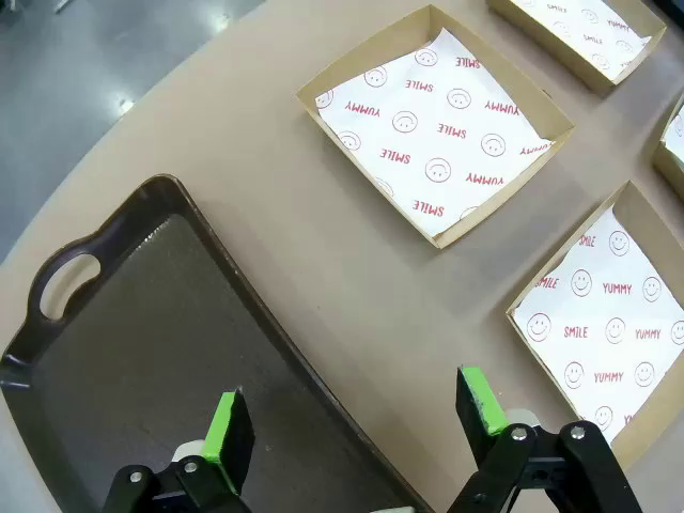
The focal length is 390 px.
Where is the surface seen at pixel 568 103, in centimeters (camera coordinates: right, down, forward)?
(17.7, -12.3, 24.7)

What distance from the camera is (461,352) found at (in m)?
0.23

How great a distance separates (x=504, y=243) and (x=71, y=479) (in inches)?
16.29

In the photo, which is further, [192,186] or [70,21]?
[70,21]

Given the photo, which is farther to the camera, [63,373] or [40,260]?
[40,260]

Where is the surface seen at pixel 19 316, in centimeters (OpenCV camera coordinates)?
(-32.2, 5.5, 28.9)

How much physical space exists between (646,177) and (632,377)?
0.15m

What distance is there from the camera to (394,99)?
265 mm

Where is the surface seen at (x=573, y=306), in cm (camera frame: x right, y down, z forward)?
(15.5, 3.0, 22.6)

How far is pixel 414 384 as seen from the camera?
233 millimetres

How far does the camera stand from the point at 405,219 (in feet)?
0.82

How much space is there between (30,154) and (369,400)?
5.853ft

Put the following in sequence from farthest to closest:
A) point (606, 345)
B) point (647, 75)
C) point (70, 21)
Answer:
point (70, 21) → point (647, 75) → point (606, 345)

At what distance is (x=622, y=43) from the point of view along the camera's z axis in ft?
0.81

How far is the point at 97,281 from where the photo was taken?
10.81 inches

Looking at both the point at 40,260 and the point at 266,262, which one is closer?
the point at 266,262

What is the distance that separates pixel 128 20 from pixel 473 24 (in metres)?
1.68

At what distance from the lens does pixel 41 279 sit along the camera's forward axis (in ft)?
0.85

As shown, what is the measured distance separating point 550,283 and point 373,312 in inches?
4.74

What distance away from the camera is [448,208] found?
0.811ft

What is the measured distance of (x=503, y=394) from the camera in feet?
0.73

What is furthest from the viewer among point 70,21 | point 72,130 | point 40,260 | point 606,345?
point 70,21

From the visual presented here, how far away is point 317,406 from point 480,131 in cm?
21.8
